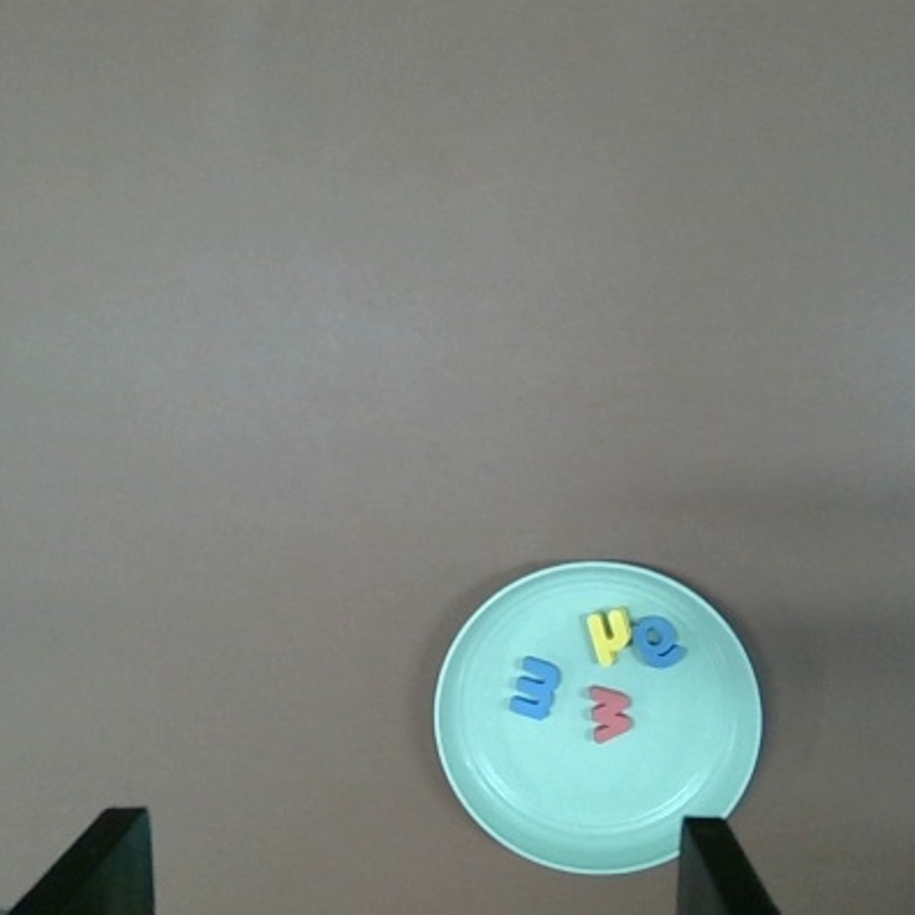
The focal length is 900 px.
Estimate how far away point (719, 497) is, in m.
0.550
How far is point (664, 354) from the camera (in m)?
0.543
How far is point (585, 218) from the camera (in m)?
0.538
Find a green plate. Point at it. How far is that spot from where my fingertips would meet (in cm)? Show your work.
Where the fingertips would meet: pixel (417, 861), depth ≈ 16.4 cm
Green plate: pixel (583, 802), depth ≈ 57.4 cm
Ahead = object depth − fingertip depth = 57.4 − 16.4 = 41.0 cm
Right of the fingertips ≈ 8.0 cm
Down from the fingertips ≈ 11.7 cm
Straight-line distance = √(ahead² + right² + down²) = √(41.0² + 8.0² + 11.7²) = 43.4 cm
